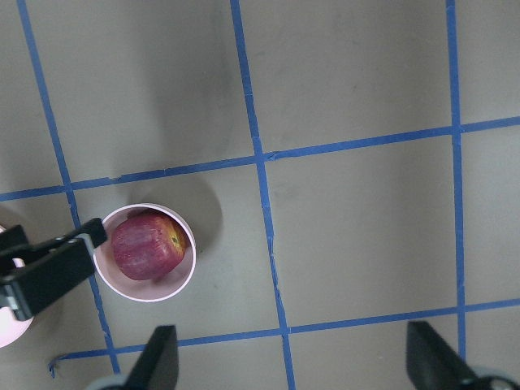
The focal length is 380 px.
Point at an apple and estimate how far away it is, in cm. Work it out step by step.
Position in the image: (149, 243)
Edge pixels: (117, 265), (179, 224)
Span in the image = √((179 − 117)² + (265 − 224)²) = 74 px
Physical span ≈ 8.2 cm
Distance = focal length × physical span / span in the image = 380 × 8.2 / 74 = 42.1 cm
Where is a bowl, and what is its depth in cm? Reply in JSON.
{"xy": [154, 290], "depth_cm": 46.4}
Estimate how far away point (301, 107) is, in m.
0.45
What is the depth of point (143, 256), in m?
0.42
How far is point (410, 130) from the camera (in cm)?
45.0
